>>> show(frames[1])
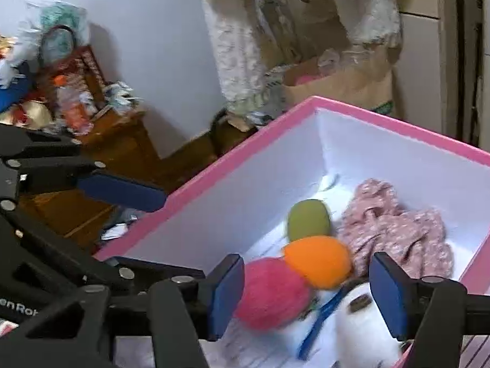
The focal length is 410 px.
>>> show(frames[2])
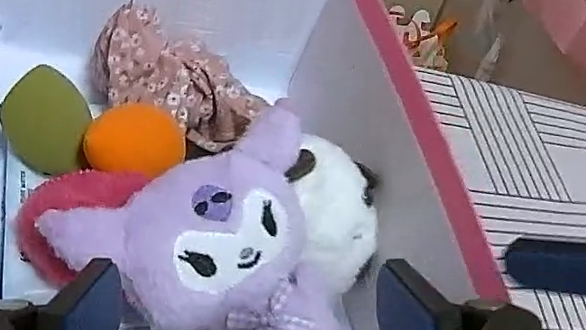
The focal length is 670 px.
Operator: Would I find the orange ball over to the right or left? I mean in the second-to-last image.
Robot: right
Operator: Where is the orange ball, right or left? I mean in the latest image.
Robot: left
